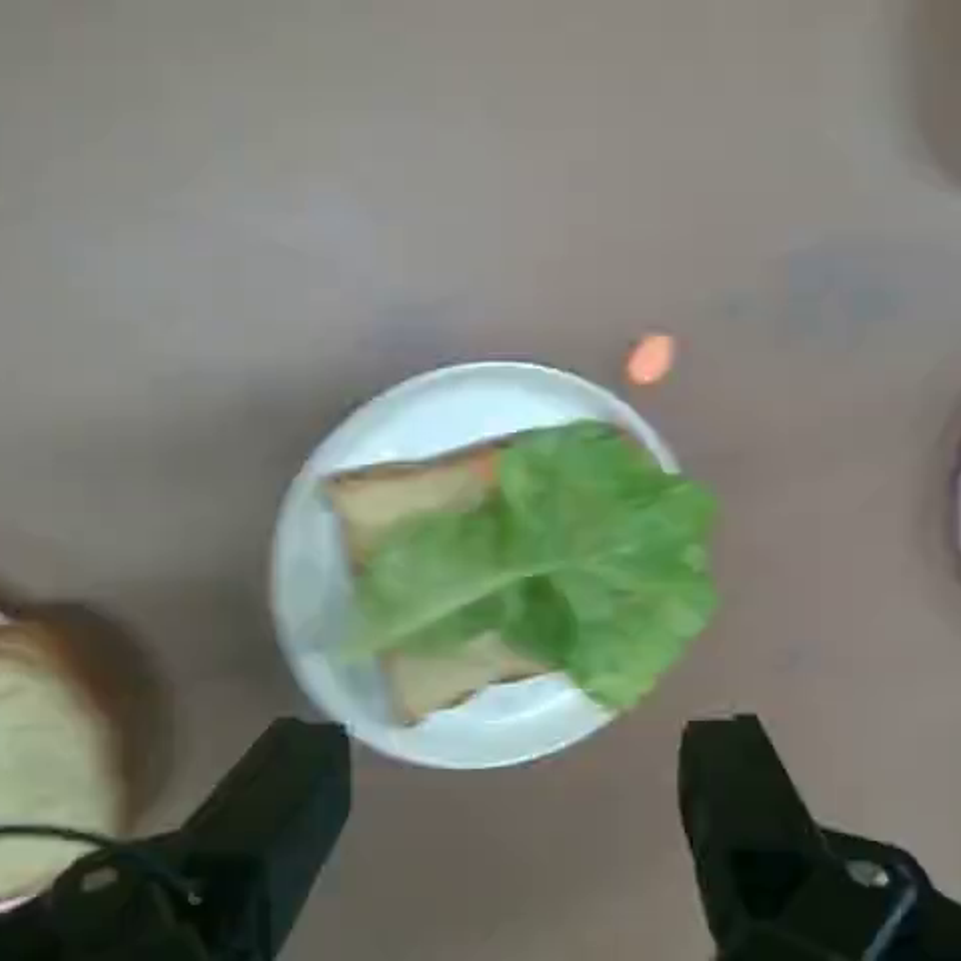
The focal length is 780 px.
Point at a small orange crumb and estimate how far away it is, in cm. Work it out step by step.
Pixel: (649, 357)
Opposite edges: (649, 335), (649, 385)
Apparent size = 385 − 335 = 50 px
Actual size ≈ 2.3 cm
Distance = focal length × actual size / apparent size = 780 × 2.3 / 50 = 35.9 cm
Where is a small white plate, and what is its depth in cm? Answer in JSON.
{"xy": [315, 603], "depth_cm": 32.3}
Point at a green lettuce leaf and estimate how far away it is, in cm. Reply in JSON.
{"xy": [547, 547], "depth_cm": 32.0}
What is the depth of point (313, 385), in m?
0.32
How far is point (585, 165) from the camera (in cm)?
33.8
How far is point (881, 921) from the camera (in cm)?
8.3
